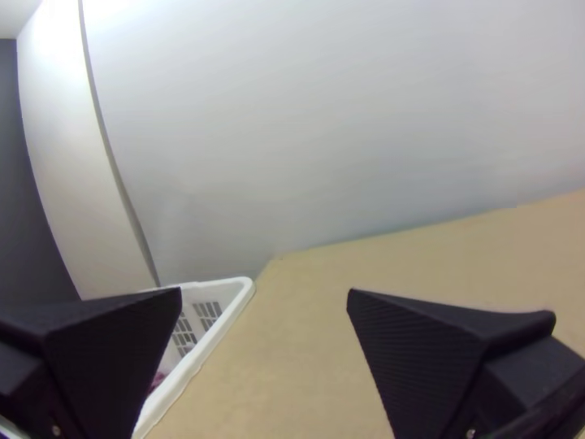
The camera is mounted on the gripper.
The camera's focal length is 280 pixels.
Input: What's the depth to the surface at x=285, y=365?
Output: 27.6 cm.
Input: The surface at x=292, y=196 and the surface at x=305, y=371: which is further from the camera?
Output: The surface at x=292, y=196.
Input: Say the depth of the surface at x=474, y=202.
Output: 50.3 cm.
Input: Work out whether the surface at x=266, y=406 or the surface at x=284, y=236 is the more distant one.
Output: The surface at x=284, y=236.
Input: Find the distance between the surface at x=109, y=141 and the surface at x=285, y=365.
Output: 73.9 cm.
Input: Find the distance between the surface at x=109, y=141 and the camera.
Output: 65.0 cm.
